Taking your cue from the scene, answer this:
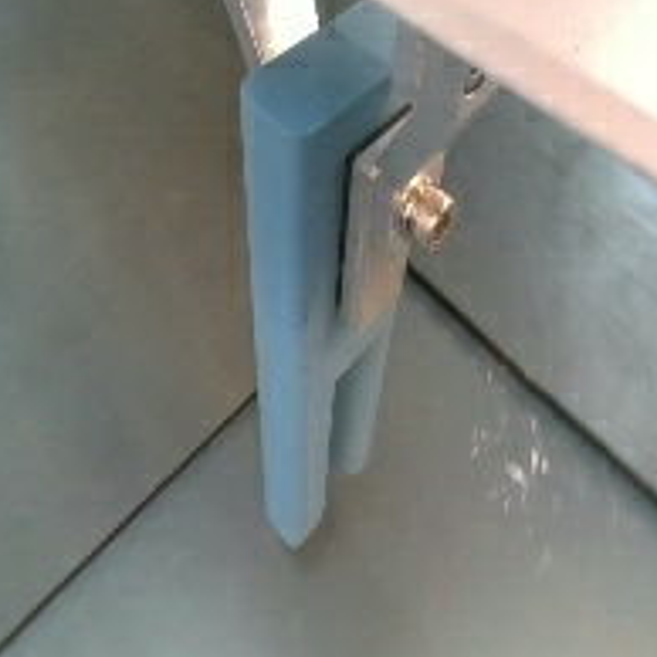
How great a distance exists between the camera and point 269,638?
0.829 ft

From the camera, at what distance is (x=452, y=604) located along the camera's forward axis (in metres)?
0.266

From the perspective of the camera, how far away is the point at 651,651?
0.262 metres

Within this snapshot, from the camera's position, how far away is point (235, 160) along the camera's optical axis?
296mm

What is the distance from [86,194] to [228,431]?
12.2cm

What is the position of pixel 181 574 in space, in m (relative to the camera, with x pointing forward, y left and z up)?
(0.264, 0.076, -0.095)

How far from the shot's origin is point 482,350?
343mm

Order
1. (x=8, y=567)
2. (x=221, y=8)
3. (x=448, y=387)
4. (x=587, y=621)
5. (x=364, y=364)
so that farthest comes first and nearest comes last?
(x=448, y=387) → (x=221, y=8) → (x=587, y=621) → (x=8, y=567) → (x=364, y=364)

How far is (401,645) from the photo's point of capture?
25.5 cm

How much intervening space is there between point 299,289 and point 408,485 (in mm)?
169

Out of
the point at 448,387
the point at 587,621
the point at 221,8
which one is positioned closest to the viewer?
the point at 587,621

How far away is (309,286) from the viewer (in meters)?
0.154

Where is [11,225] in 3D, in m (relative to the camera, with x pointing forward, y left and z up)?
(0.233, 0.143, 0.035)

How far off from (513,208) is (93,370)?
0.825ft

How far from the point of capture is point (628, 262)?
30.3 cm

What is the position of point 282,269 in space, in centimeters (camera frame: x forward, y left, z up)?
(15.1, 1.3, 1.2)

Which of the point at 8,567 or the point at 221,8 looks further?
the point at 221,8

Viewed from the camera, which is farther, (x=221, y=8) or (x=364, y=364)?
(x=221, y=8)

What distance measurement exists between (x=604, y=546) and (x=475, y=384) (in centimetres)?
9.5

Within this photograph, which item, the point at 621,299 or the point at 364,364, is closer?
the point at 364,364

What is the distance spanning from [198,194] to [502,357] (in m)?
0.200

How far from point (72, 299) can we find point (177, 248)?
0.186 ft

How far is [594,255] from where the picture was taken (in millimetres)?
311
